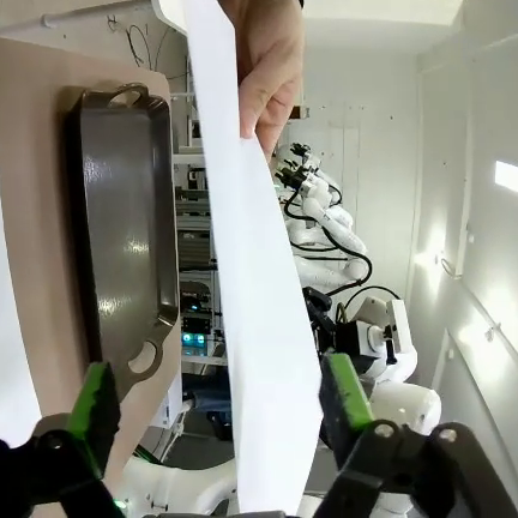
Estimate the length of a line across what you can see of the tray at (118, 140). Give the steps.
Actual size ≈ 39.7 cm
Edge pixels: (114, 92), (134, 384)
Size in pixels = √((134 − 114)² + (384 − 92)²) = 293 px
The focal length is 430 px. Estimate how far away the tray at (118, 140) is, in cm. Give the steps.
Distance from the camera = focal length × actual size ÷ size in pixels = 430 × 39.7 ÷ 293 = 58.3 cm
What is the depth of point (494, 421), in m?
2.38
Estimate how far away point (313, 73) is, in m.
4.08
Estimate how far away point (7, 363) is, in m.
0.36
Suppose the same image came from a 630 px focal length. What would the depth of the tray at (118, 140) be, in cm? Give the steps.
Distance from the camera = focal length × actual size ÷ size in pixels = 630 × 39.7 ÷ 293 = 85.4 cm
